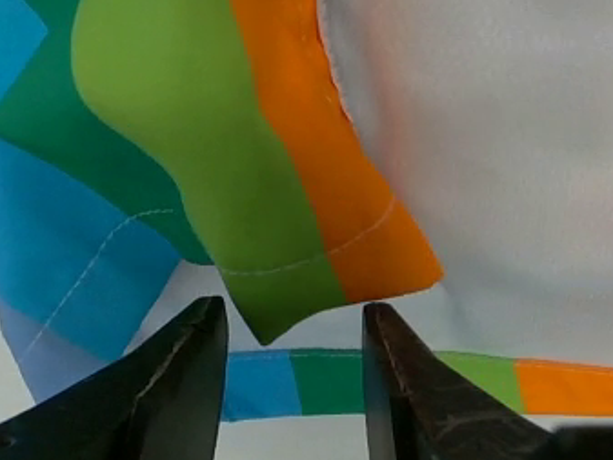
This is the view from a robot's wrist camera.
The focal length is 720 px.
The camera is separated from the point at column 99, row 90 by 4.5 inches.
The camera is separated from the point at column 170, row 380 by 4.0 inches.
The camera is separated from the point at column 73, row 357 by 6.9 inches.
The camera is separated from the point at column 284, row 328 by 5.8 inches.
